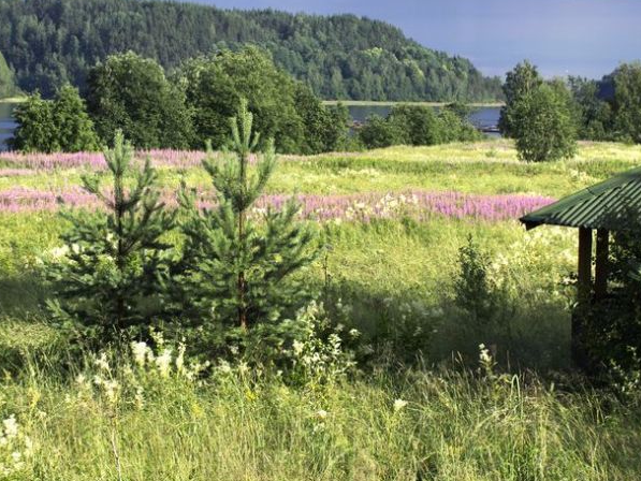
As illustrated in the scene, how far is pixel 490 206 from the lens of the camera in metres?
23.0

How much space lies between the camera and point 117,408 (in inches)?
291

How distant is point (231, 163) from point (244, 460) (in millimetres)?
3307

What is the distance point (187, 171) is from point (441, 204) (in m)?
13.4

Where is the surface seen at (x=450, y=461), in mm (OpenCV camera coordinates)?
(899, 1538, 6571)

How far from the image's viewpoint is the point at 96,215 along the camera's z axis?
356 inches

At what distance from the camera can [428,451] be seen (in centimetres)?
684

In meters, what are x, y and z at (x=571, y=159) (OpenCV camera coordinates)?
(12.16, -3.93, 46.76)

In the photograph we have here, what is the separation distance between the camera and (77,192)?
25572 millimetres

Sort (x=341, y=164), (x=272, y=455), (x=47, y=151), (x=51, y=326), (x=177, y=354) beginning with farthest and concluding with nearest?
(x=47, y=151), (x=341, y=164), (x=51, y=326), (x=177, y=354), (x=272, y=455)

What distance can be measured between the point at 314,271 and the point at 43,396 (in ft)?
29.8

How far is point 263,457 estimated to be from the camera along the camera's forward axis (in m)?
6.40

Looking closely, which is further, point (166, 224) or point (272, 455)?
point (166, 224)

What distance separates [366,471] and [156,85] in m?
73.4

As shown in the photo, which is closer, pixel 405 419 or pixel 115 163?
pixel 405 419

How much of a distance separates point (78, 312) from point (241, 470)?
3.74m

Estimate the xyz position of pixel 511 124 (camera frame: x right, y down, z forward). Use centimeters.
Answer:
(1279, -783, 6449)

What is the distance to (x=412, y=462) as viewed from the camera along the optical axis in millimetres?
6496

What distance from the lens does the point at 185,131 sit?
259 ft

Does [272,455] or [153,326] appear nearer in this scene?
[272,455]

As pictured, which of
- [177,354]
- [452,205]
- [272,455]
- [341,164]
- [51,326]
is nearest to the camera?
[272,455]

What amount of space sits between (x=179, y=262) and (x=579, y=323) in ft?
13.9

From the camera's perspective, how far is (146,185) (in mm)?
9239
